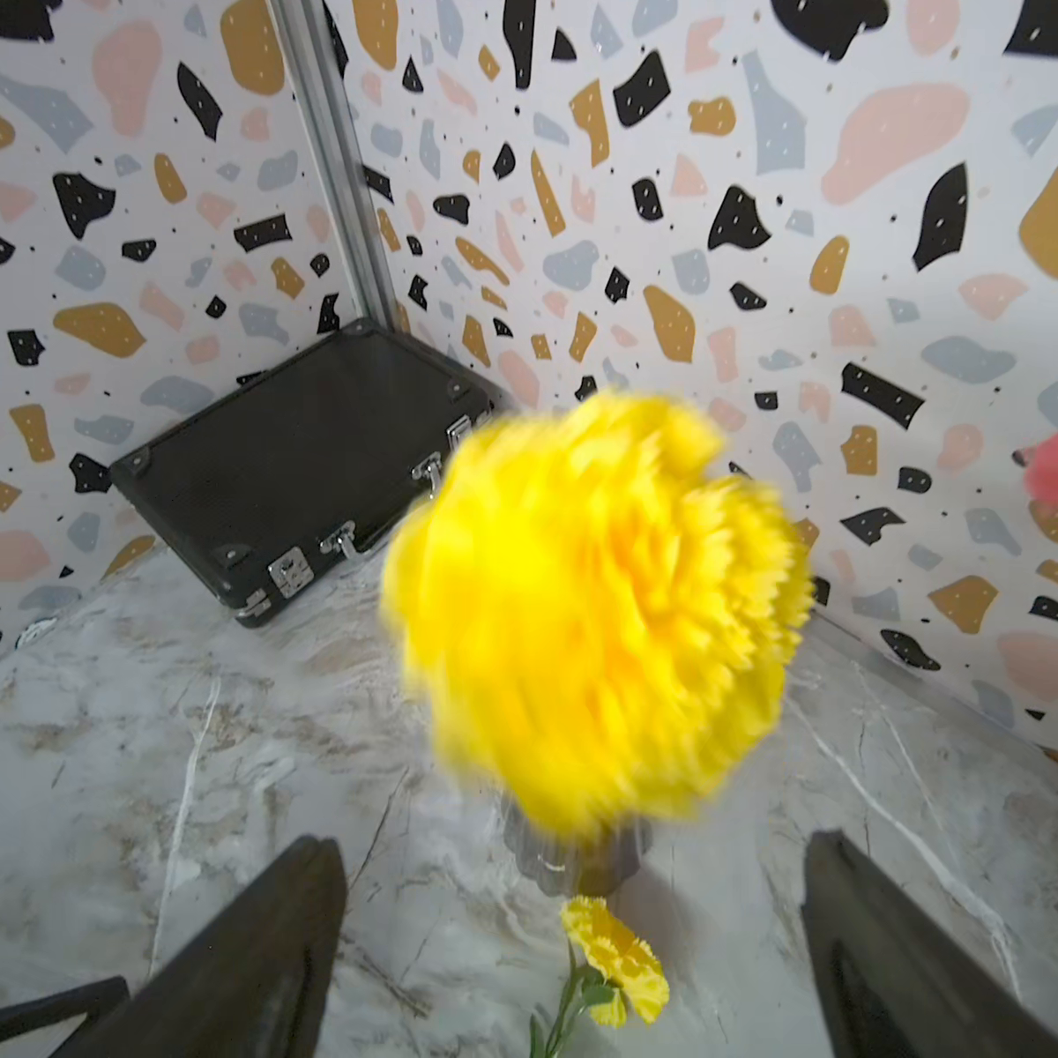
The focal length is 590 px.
Query: I'd like to know the width of the black case. Reply in plain English.
Result: roughly 0.296 m
Query: Measure the black case near column 271, row 487 to the yellow flower near column 617, row 953, straight line. Reply in plain English.
Result: Around 0.429 m, point to point.
Query: Hey, which is nearer the camera, the yellow flower near column 617, row 953 or the black case? Reply in plain English.
Result: Closer: the yellow flower
